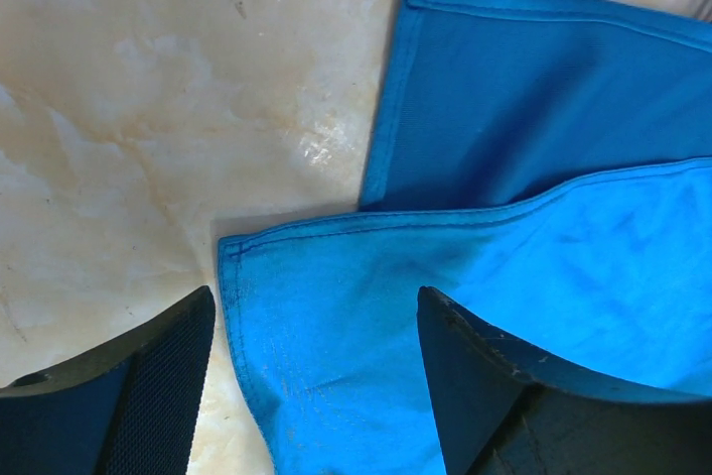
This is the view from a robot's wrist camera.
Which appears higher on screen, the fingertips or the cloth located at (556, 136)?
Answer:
In the image, the cloth located at (556, 136) appears higher than the fingertips.
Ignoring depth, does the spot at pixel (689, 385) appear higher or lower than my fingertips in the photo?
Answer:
In the photo, the spot at pixel (689, 385) appears lower than the fingertips.
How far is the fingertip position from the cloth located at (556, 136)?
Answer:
The cloth located at (556, 136) is 4.8 inches away.
